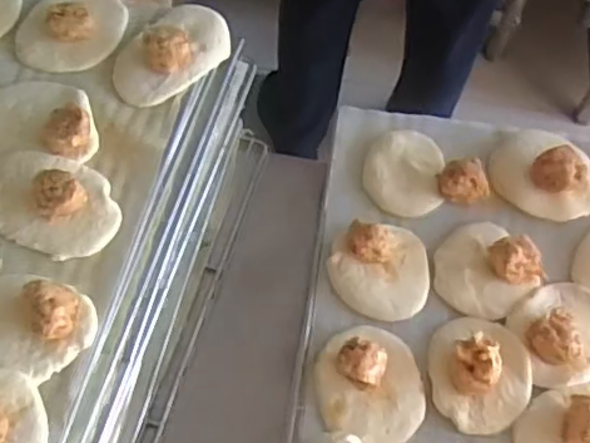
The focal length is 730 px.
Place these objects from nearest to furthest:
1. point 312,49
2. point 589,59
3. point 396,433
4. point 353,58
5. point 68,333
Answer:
point 68,333 < point 396,433 < point 312,49 < point 353,58 < point 589,59

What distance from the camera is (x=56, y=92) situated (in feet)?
1.999

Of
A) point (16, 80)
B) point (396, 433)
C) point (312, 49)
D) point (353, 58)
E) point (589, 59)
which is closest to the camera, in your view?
point (396, 433)

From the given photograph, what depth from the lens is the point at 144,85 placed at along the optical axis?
0.607 metres

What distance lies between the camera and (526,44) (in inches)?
69.23

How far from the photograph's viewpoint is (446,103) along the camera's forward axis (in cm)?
141.2

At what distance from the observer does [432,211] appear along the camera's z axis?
0.660 metres

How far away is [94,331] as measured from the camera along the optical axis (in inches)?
20.08

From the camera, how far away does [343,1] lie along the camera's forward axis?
124.5cm

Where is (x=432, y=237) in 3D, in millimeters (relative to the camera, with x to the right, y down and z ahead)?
(120, 14, 650)

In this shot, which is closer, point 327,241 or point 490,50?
point 327,241

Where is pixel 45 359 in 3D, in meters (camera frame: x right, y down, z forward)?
(-0.173, 0.096, 0.494)

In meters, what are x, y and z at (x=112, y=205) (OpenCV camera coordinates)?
(-0.142, -0.013, 0.554)

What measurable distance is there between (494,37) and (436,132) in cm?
115.5

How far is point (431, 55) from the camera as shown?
1.328 meters

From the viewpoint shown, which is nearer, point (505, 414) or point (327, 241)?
point (505, 414)

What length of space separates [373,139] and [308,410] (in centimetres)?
26.4

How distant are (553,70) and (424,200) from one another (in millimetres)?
1251

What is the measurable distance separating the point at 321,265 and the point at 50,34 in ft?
1.015

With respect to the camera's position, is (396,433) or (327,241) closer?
(396,433)

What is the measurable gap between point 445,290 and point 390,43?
0.983 metres

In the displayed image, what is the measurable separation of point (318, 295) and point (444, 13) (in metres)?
0.761

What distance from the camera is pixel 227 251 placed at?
688 mm
